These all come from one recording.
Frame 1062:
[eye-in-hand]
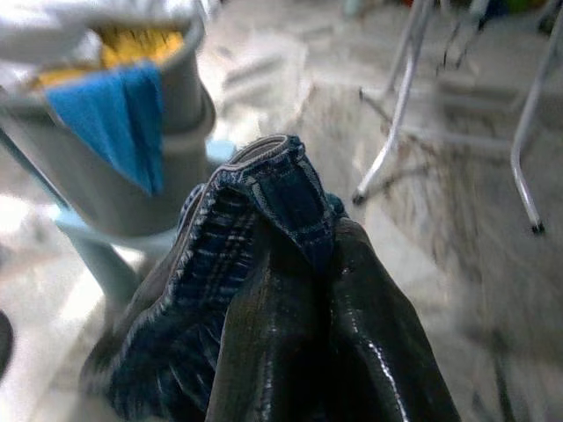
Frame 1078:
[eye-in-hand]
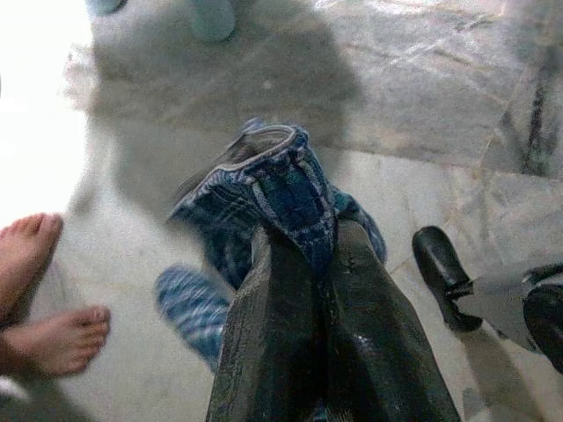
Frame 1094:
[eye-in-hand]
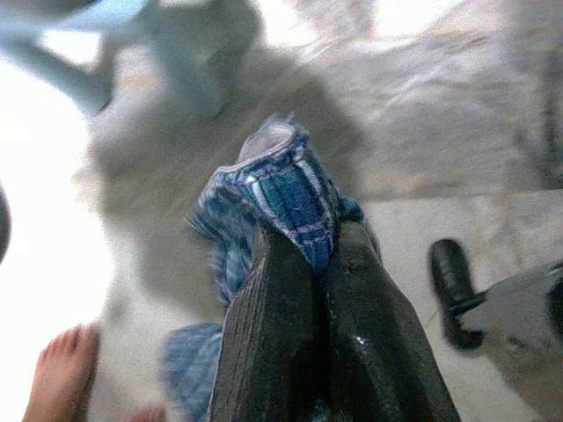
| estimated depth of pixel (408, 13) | 26.6 in. |
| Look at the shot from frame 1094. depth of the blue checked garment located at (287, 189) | 2.9 in. |
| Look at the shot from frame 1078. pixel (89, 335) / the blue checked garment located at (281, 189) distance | 26.2 in. |
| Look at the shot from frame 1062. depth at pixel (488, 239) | 37.8 in. |
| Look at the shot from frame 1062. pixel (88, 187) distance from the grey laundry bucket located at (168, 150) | 5.3 in. |
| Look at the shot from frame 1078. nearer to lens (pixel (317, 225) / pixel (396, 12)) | Pixel (317, 225). |
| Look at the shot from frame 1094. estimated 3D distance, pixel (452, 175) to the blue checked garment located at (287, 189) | 25.5 in. |
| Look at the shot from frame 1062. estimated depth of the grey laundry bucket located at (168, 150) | 17.5 in. |
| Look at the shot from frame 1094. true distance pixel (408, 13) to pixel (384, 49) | 3.3 in. |
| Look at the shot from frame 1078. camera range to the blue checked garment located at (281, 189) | 2.8 in. |
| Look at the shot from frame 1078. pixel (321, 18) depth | 26.8 in. |
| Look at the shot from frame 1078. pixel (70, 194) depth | 25.6 in. |
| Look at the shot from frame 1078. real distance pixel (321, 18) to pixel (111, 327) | 26.7 in. |
